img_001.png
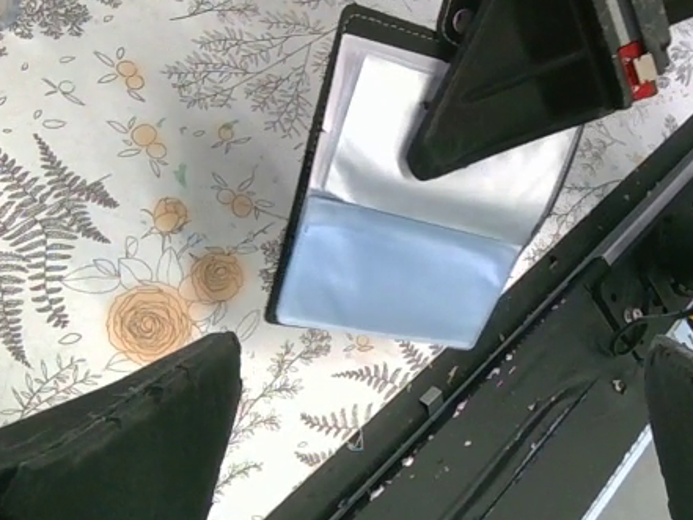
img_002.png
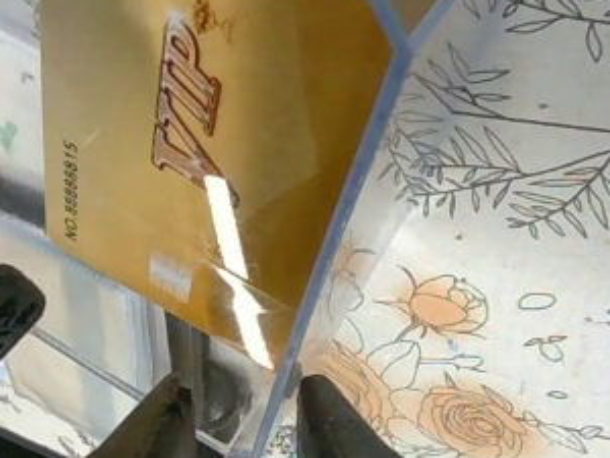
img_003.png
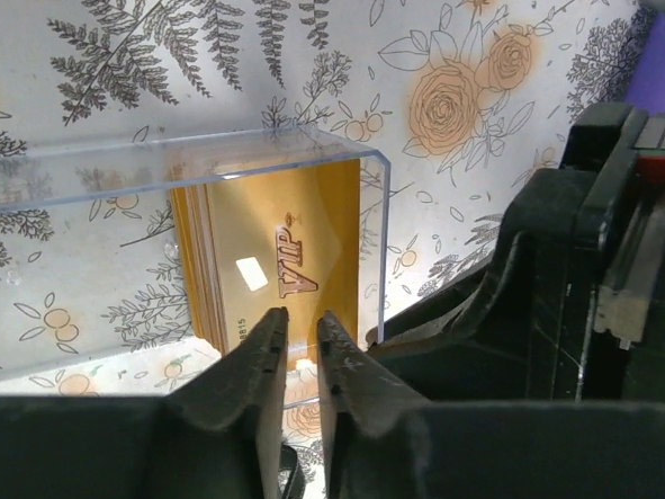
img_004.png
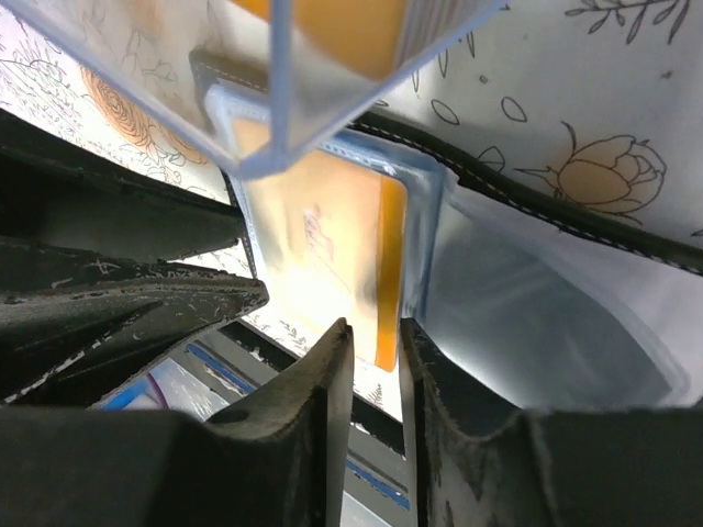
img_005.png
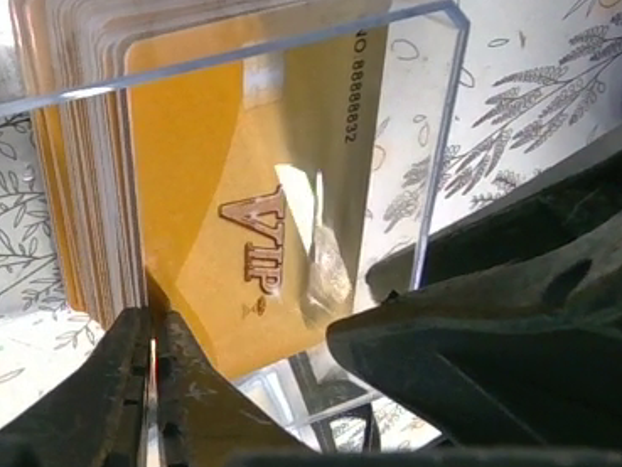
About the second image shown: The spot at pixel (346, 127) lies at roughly 11.1cm from the camera.
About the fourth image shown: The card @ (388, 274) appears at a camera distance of 13.7cm.
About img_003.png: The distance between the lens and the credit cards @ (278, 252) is 17.2cm.
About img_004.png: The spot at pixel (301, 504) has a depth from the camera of 6.1cm.
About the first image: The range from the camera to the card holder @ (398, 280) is 28.9cm.
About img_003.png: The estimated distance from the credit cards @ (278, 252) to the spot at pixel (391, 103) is 9.5cm.
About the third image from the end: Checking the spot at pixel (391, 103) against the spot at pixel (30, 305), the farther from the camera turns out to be the spot at pixel (391, 103).
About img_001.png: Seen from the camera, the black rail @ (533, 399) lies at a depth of 44.1cm.
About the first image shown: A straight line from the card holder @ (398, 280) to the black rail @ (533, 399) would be 20.3cm long.
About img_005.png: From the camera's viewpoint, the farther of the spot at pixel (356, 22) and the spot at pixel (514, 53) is the spot at pixel (514, 53).
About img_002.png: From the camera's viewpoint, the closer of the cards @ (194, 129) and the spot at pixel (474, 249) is the cards @ (194, 129).
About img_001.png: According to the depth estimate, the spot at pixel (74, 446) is 9.0cm from the camera.
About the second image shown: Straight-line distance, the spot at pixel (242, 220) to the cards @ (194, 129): 1.6cm.
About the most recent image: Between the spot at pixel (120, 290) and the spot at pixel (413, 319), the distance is 5.8cm.
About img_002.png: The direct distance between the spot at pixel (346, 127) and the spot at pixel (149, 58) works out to 3.0cm.
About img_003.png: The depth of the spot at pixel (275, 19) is 18.7cm.
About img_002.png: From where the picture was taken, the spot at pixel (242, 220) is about 13.2cm away.
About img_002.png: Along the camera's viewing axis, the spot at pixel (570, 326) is 18.2cm out.
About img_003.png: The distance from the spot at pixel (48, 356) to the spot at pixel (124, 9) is 14.1cm.
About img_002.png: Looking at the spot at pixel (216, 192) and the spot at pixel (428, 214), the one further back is the spot at pixel (428, 214).
